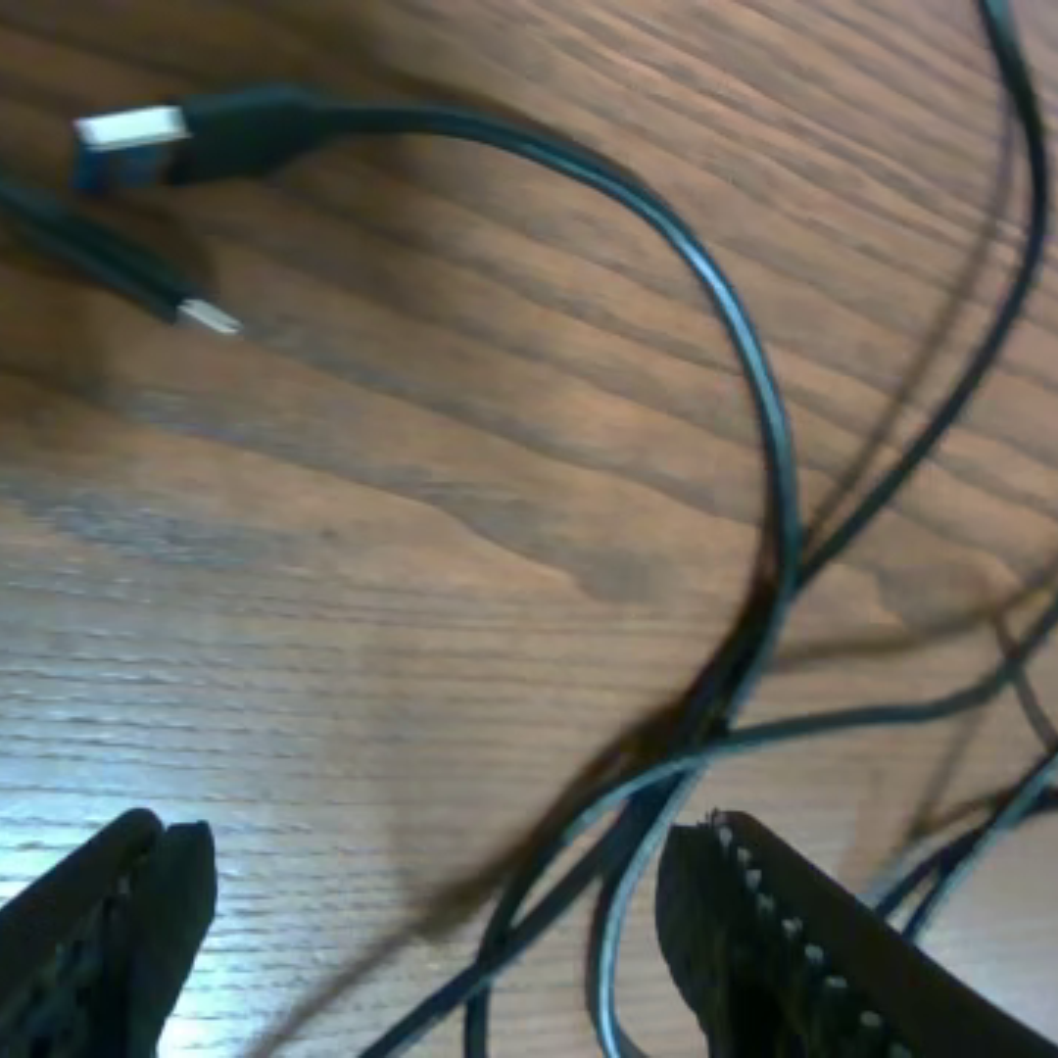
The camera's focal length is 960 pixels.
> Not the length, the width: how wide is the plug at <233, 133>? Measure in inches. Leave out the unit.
0.4
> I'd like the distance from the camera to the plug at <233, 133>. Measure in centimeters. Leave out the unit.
13.6
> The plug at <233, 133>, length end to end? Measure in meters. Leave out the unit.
0.037
